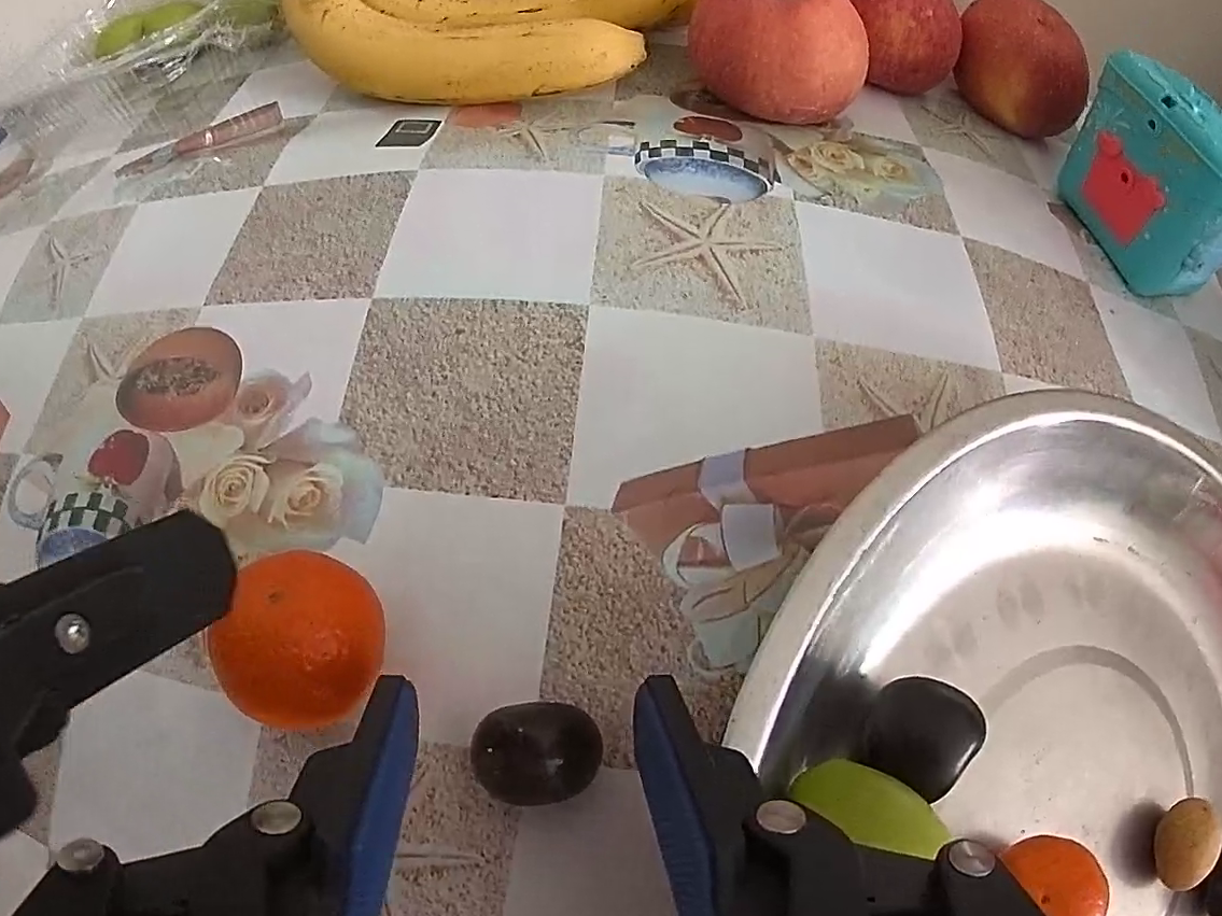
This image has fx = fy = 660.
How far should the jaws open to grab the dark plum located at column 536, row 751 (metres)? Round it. Looks like 0.03 m.
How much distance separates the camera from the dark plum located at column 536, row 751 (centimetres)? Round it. Roughly 12 cm from the viewpoint.
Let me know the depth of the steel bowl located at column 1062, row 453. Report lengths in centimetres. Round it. Approximately 13 cm.
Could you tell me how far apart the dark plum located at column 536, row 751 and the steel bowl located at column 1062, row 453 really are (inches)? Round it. That's roughly 6 in.
